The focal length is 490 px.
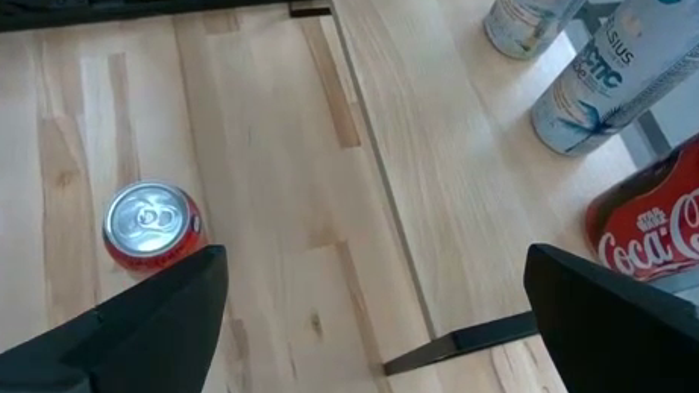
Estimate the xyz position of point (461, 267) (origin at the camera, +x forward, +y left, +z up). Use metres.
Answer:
(0.320, -0.072, -0.046)

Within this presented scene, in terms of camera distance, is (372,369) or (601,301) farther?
(372,369)

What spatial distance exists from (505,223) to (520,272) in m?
0.03

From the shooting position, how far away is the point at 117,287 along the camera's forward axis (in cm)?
41.8

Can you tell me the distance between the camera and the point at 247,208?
46.6 centimetres

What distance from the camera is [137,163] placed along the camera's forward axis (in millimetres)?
465

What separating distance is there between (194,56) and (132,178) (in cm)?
15.2

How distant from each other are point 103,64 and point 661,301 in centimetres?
54.2

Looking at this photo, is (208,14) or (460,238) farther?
(208,14)

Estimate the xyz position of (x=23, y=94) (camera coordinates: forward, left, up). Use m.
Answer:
(0.472, 0.320, 0.100)

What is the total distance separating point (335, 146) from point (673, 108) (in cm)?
170.7

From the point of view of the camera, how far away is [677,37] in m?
0.25

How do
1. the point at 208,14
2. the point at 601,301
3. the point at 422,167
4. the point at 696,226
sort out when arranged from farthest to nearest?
the point at 208,14 → the point at 422,167 → the point at 696,226 → the point at 601,301

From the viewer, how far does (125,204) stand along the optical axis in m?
0.32

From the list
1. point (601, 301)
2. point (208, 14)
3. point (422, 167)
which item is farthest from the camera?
point (208, 14)

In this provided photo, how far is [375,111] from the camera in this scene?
0.36 metres

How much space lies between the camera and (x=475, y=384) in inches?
17.24

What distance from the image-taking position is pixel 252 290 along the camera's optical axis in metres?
0.44

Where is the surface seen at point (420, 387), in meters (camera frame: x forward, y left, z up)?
(0.430, -0.061, -0.165)

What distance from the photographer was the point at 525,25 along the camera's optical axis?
0.36 metres

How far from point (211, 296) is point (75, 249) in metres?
0.39

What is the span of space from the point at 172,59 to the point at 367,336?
346 millimetres

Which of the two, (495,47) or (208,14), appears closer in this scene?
(495,47)
